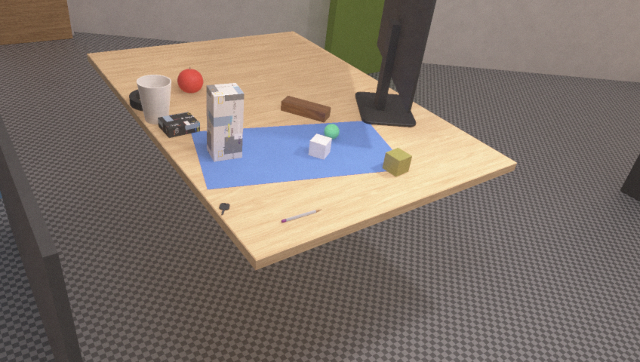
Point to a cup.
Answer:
(155, 96)

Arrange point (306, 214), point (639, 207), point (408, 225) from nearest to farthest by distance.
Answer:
point (306, 214), point (408, 225), point (639, 207)

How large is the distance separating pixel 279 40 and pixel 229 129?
0.950 m

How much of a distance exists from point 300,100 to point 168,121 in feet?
1.319

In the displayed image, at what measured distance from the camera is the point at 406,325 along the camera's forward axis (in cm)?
174.2

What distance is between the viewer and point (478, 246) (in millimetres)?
2143

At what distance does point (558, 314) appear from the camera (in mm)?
1867

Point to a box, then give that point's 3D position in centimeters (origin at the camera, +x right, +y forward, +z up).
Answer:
[179,124], at (-37.1, 135.3, 14.8)

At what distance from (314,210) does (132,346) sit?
814mm

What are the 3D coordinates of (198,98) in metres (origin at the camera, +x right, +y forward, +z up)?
(-0.369, 1.561, 0.251)

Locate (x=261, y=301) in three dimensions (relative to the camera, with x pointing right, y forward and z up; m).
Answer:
(-0.200, 1.759, -0.413)

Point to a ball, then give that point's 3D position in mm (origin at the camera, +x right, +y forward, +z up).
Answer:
(331, 131), at (32, 1410, 136)

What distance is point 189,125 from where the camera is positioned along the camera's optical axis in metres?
1.363

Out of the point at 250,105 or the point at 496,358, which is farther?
the point at 496,358

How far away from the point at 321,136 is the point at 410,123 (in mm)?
344

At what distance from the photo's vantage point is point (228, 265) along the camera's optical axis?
1886 millimetres

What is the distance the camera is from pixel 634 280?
81.48 inches

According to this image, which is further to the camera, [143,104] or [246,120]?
[246,120]

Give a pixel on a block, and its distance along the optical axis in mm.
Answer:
[306,108], 1520 mm

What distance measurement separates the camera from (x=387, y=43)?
4.956 ft

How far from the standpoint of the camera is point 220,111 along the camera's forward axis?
120.5 cm
